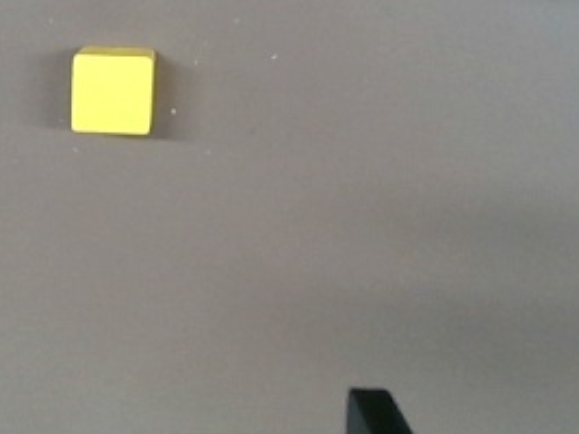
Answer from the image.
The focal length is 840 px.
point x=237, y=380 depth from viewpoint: 63.0 cm.
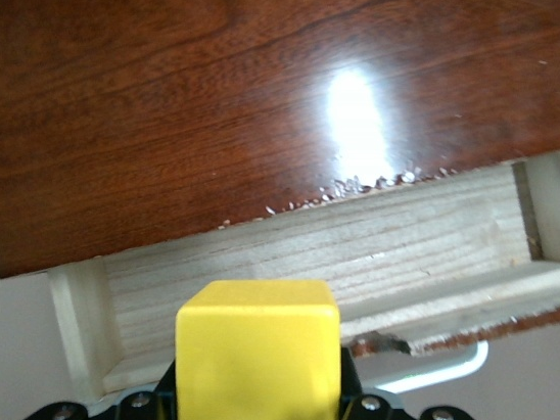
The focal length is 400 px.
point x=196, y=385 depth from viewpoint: 12.0 cm.
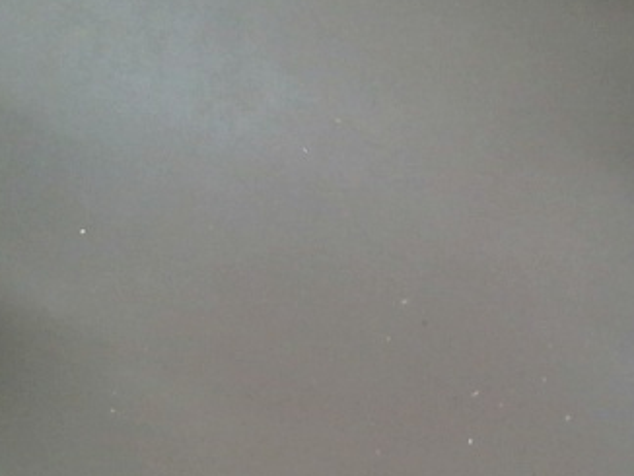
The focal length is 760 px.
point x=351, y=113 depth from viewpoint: 59.4 cm.
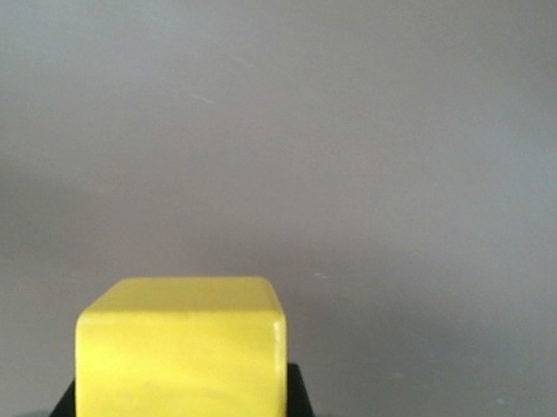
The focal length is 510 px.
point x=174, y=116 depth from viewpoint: 32.2 cm.
